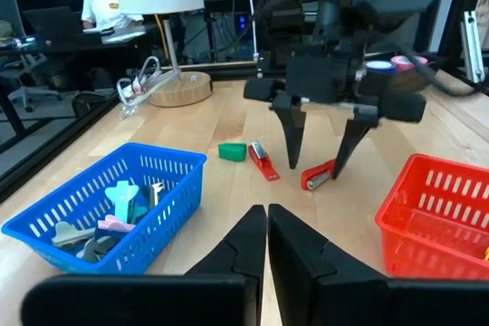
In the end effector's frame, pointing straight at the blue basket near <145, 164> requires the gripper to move down.
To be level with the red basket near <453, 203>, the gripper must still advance 14.9 centimetres.
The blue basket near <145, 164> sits 26.8 centimetres from the gripper's fingertips.
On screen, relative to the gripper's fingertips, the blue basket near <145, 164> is higher.
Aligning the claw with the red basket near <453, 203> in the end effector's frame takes 19.3 centimetres right and 7.1 centimetres down.
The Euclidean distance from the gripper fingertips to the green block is 29.5 centimetres.
